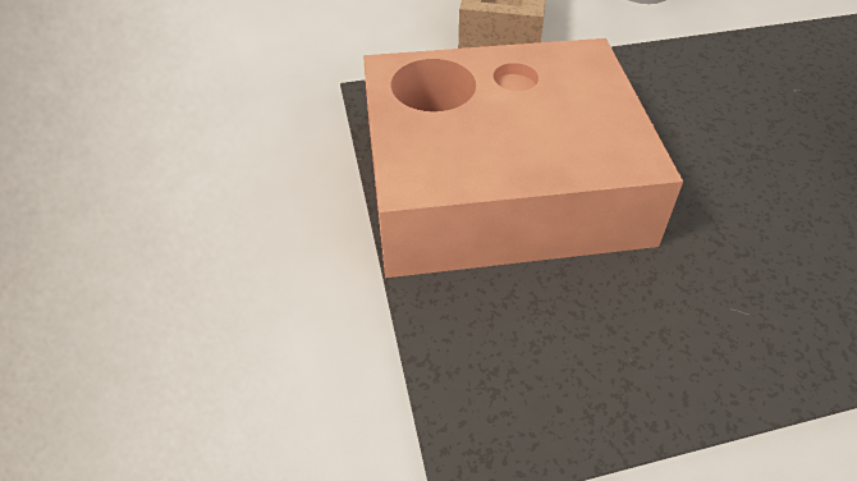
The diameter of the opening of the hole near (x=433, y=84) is 42 millimeters.
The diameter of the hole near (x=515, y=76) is 23 millimeters.
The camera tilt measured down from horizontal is 51 degrees.
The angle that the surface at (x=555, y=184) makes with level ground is 0 degrees.
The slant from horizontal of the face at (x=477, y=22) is 90 degrees.
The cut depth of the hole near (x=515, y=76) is 7 millimeters.
